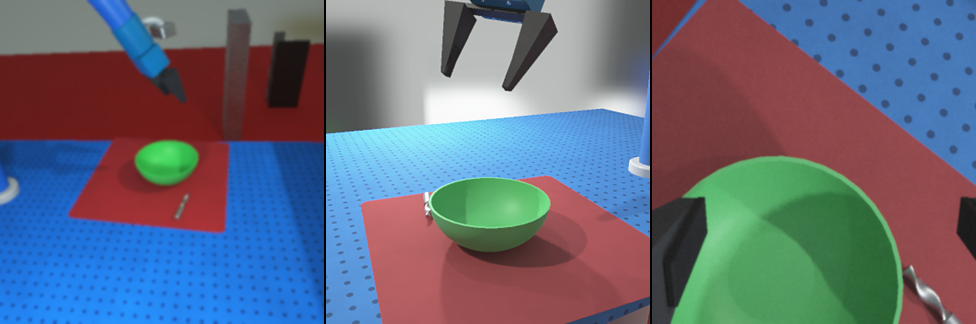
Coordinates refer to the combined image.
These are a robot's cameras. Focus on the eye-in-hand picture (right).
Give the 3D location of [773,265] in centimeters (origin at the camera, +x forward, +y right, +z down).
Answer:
(33.3, -3.1, 7.7)

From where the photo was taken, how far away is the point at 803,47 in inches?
14.61

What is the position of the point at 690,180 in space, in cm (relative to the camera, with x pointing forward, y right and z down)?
(33.7, -9.4, 1.4)

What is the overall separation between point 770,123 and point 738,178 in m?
0.067

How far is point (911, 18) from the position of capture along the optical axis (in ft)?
1.286

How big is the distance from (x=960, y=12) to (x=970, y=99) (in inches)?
3.09

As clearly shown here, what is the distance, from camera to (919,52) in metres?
0.388

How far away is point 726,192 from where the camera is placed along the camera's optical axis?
1.018 ft

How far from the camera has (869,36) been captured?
0.383 metres

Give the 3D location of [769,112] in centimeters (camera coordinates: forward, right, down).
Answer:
(35.7, -3.6, -4.0)

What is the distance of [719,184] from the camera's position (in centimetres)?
29.9

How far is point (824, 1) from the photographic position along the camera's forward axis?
0.381m

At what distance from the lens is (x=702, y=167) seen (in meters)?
0.341

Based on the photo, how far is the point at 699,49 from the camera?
14.01 inches

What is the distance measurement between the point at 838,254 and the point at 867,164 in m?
0.076

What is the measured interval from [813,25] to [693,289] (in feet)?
0.753
